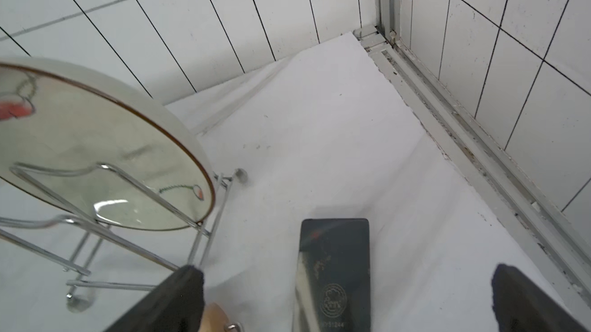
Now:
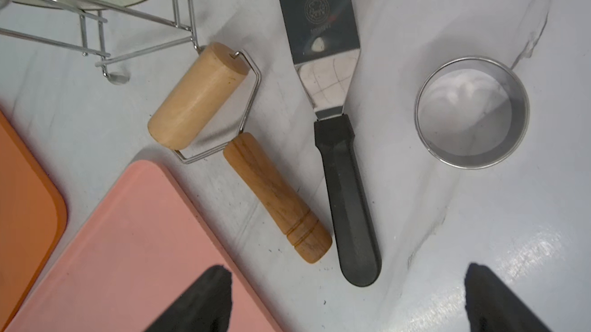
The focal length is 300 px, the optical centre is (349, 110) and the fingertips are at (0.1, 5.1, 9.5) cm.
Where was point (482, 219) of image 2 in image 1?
out of view
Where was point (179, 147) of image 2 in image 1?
out of view
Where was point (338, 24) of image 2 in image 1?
[352, 327]
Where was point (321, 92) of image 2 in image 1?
out of view
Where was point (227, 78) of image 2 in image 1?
out of view
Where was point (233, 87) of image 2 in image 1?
out of view
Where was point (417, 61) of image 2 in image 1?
out of view
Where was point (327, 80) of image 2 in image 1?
out of view
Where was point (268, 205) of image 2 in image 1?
out of view
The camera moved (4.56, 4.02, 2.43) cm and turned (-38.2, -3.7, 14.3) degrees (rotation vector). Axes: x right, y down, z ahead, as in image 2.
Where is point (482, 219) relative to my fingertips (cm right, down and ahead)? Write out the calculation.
Same point in image 1: out of view, so can't triangulate
Estimated depth ≈ 22.5 cm
Right of the camera ≈ 10.0 cm
Down from the camera ≈ 7.6 cm
Offset = (right, down, depth) - fingertips = (10.0, 7.6, 22.5) - (0.1, 5.1, 9.5) = (9.9, 2.5, 13.0) cm
Between the fingers? no
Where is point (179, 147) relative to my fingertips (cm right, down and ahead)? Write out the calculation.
Same point in image 1: out of view, so can't triangulate
Estimated depth ≈ 27.1 cm
Right of the camera ≈ -15.3 cm
Down from the camera ≈ 3.1 cm
Offset = (right, down, depth) - fingertips = (-15.3, 3.1, 27.1) - (0.1, 5.1, 9.5) = (-15.4, -2.0, 17.6) cm
Between the fingers? no
